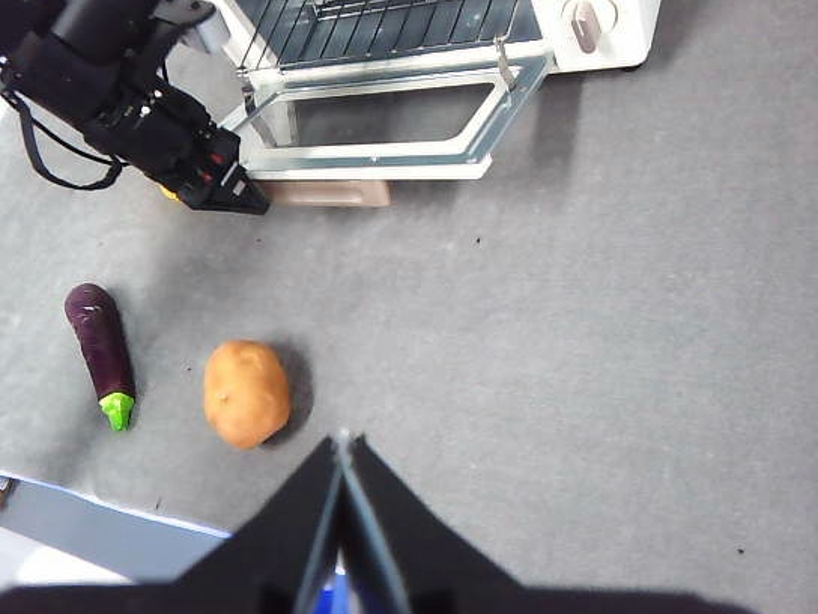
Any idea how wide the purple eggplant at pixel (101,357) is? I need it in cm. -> 3.9 cm
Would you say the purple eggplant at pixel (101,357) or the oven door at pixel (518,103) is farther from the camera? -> The purple eggplant
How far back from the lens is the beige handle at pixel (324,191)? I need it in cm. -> 56.7 cm
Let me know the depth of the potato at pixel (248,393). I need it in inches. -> 19.4 in
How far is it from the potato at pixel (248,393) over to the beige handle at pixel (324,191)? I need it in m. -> 0.185 m
